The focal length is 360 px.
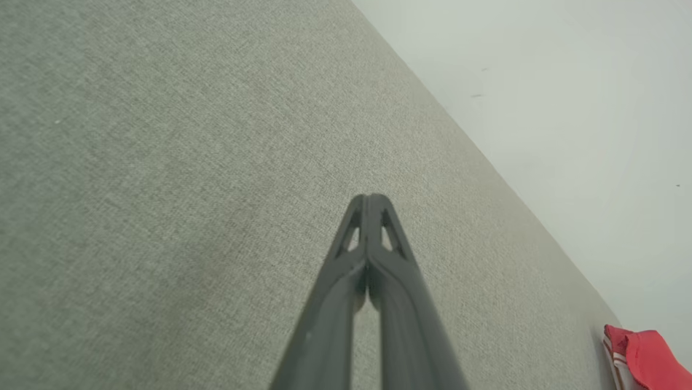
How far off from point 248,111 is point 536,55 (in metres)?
0.503

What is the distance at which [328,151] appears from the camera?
0.689ft

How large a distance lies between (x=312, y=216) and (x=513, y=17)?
480mm

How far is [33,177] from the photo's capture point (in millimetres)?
117

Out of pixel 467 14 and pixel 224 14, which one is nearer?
pixel 224 14

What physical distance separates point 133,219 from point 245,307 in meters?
0.054

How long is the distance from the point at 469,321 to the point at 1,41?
27.6 centimetres

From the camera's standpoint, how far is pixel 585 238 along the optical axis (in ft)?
2.399

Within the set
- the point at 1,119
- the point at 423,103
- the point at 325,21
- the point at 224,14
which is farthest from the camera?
the point at 423,103

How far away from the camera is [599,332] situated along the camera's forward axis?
450mm

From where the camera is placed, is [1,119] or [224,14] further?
[224,14]

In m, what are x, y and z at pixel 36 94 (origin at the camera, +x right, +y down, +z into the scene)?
(-0.111, -0.036, 0.125)

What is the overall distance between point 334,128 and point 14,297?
16.4cm

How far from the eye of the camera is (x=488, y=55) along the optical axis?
53.0 centimetres

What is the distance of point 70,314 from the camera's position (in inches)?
4.46

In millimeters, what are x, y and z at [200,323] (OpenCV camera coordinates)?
(-53, 47, 135)

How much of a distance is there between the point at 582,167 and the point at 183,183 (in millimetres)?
687

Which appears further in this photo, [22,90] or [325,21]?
[325,21]

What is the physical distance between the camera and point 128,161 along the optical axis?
0.137 meters

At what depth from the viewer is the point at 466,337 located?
0.765 feet

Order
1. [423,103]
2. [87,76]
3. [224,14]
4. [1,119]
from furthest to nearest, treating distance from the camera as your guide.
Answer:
[423,103] > [224,14] > [87,76] > [1,119]

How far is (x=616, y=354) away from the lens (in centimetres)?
38.8

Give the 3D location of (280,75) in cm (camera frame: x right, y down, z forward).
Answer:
(-4.0, -7.1, 20.9)
